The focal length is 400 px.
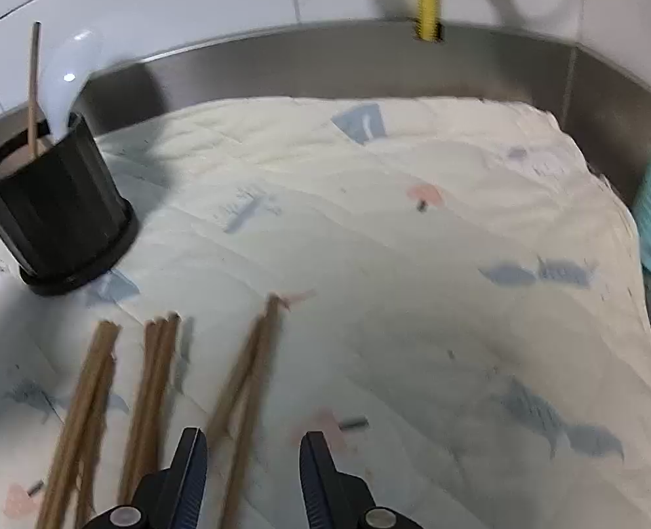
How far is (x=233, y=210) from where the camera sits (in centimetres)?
31.1

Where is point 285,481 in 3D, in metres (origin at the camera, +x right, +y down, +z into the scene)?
(-0.016, 0.098, 0.164)

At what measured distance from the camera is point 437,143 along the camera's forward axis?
0.35m

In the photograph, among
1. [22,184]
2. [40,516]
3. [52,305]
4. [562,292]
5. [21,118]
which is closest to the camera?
[40,516]

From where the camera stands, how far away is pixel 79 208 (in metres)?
0.24

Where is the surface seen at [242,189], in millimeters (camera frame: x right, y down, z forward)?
(-67, -64, 329)

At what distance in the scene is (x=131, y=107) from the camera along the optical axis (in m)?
0.34

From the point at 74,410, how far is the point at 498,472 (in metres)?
0.23

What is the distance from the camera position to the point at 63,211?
233 mm

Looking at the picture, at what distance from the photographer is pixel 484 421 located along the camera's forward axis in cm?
18.0

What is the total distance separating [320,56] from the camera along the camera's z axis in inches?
13.59

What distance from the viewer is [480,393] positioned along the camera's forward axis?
0.19 m

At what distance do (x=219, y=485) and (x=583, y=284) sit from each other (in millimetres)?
255

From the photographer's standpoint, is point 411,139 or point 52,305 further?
point 411,139

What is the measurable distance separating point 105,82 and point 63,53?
70 millimetres

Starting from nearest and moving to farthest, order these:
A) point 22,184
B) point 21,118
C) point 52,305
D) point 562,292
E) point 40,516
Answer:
1. point 40,516
2. point 22,184
3. point 562,292
4. point 52,305
5. point 21,118

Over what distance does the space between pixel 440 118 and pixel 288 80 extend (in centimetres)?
14.6

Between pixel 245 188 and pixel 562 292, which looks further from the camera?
pixel 245 188

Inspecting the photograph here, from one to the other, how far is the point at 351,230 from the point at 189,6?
10.34 inches

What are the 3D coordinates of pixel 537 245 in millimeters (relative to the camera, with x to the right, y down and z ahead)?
(154, -19, 262)

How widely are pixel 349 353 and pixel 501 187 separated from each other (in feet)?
0.65

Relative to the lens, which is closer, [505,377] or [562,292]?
[505,377]

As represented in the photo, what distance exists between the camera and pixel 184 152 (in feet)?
1.20
